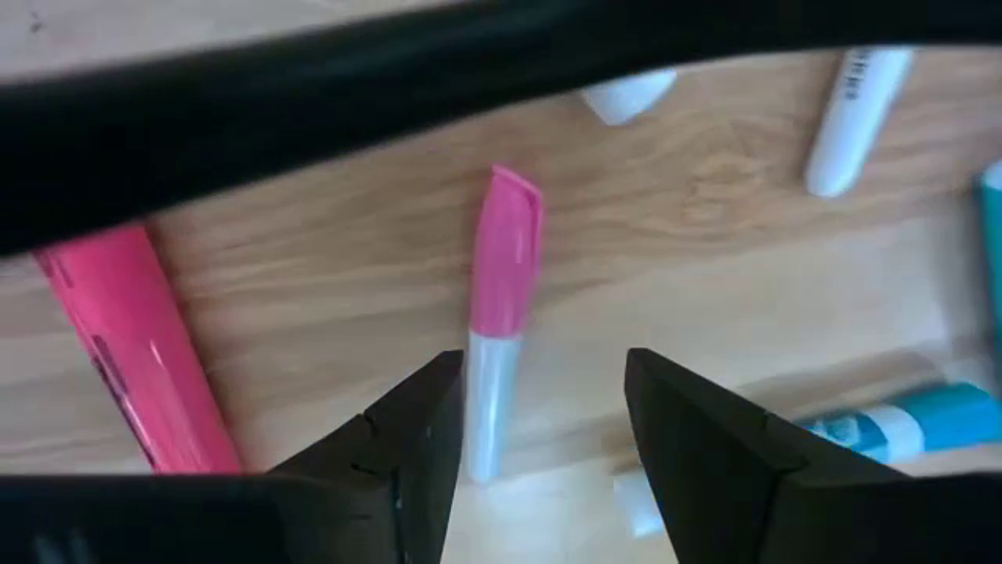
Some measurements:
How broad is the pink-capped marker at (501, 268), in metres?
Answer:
Around 0.013 meters, I'd say.
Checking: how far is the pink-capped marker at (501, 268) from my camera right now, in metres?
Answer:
I'd say 0.115 meters.
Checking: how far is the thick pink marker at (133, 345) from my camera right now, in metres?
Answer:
0.103 meters or so.
